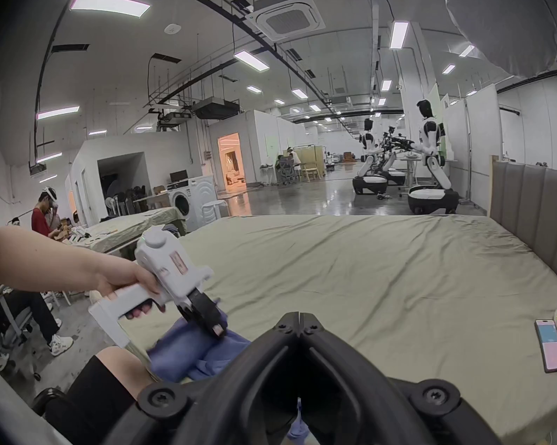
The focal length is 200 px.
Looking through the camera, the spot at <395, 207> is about nine feet away.
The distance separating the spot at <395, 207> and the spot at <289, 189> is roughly twelve feet.
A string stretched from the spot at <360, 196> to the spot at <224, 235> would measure twelve feet.
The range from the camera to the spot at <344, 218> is four feet.
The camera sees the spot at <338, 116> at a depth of twenty-four feet.
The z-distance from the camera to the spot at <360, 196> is thirteen feet.
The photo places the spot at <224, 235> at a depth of four feet.
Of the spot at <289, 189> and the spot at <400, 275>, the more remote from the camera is the spot at <289, 189>.
